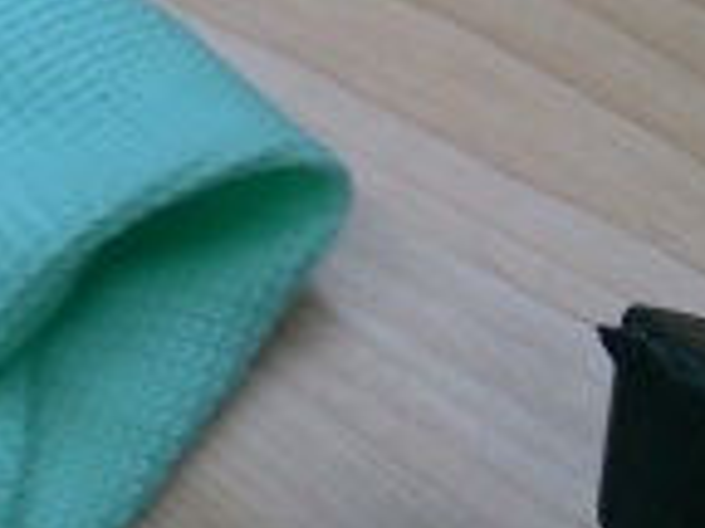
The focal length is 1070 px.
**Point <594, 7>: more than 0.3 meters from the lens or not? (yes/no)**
no

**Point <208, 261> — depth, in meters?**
about 0.129 meters

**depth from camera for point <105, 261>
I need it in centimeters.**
about 12.9 centimeters

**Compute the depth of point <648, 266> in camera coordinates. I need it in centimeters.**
about 14.5 centimeters

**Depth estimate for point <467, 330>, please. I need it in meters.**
about 0.138 meters

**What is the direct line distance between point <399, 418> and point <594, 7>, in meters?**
about 0.073 meters

